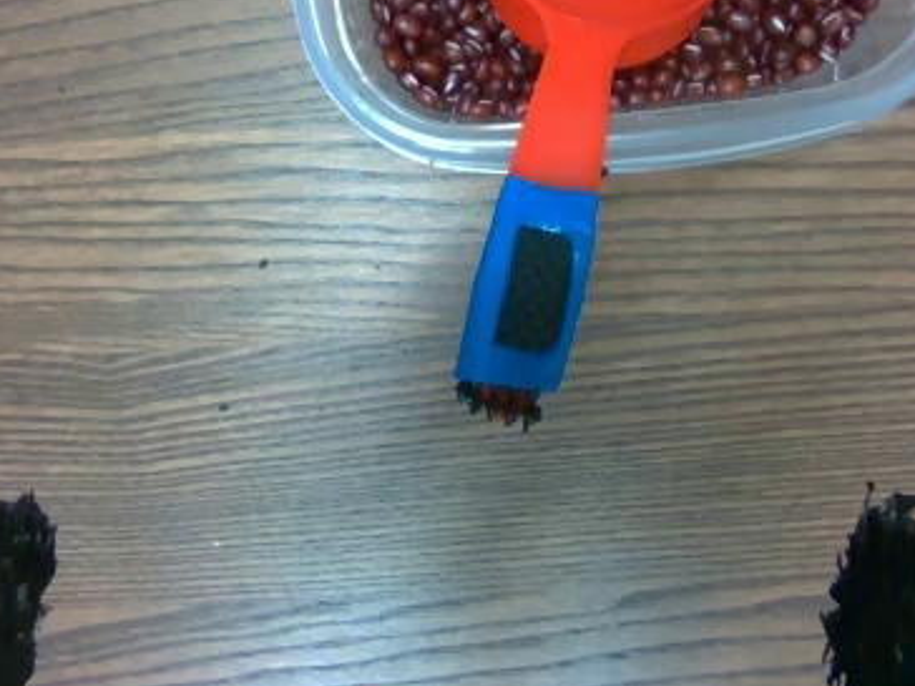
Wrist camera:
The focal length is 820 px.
the blue handle at [556, 212] longest dimension - 1.7 inches
grip width for the blue handle at [556, 212] - 0.9 inches
depth to the blue handle at [556, 212] - 7.0 inches
